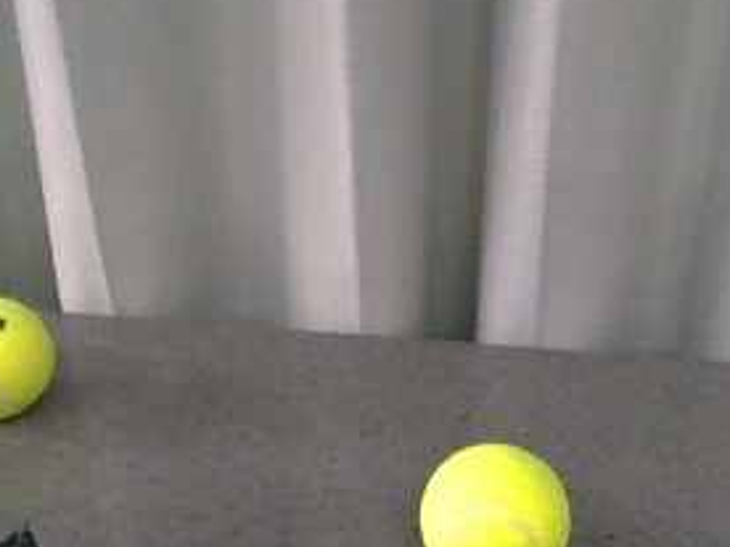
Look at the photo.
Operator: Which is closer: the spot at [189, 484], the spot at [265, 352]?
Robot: The spot at [189, 484]
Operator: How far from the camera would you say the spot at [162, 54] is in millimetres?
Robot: 626 millimeters
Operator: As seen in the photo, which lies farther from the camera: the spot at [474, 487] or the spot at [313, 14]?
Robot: The spot at [313, 14]
